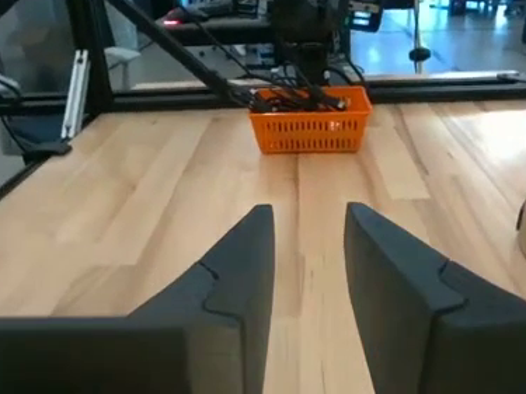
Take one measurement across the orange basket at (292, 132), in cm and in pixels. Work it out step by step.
Actual size ~ 13.8 cm
Opposite edges: (251, 121), (366, 119)
Apparent size = sqrt((366 - 251)**2 + (121 - 119)**2) = 115 px
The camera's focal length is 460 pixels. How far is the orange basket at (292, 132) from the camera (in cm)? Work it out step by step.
Distance from the camera = focal length * actual size / apparent size = 460 * 13.8 / 115 = 55.2 cm
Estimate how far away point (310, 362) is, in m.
0.284
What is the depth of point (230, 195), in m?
0.486
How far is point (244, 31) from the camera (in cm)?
125.1
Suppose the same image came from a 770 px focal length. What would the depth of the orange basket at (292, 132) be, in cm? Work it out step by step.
Distance from the camera = focal length * actual size / apparent size = 770 * 13.8 / 115 = 92.4 cm
